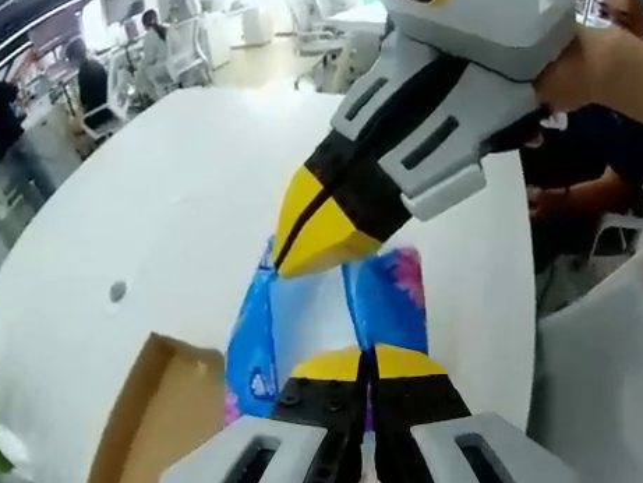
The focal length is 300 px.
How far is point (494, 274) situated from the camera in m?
0.357

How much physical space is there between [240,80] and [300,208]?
3471mm

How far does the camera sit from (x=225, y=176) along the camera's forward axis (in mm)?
548

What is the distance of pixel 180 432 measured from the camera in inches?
9.80

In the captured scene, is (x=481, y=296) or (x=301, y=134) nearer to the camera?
(x=481, y=296)

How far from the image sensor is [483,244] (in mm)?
389

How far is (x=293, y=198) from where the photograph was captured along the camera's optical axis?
0.136 metres

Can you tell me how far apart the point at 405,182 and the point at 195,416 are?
31.5 centimetres

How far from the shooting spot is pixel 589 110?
51.2cm

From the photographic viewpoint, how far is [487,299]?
335 millimetres

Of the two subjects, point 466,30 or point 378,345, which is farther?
point 378,345

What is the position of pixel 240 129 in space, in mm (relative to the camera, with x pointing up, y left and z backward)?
(266, 204, -663)

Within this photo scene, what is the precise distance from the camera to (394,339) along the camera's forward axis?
0.417ft

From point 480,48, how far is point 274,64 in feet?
12.524

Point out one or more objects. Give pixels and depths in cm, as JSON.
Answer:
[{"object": "blue-and-white soft plastic-wrapped pack", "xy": [315, 316], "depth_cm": 12.9}]

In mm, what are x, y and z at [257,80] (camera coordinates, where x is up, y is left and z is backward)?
(1736, 769, -2857)

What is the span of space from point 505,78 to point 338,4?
12.746 feet

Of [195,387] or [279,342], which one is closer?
[279,342]
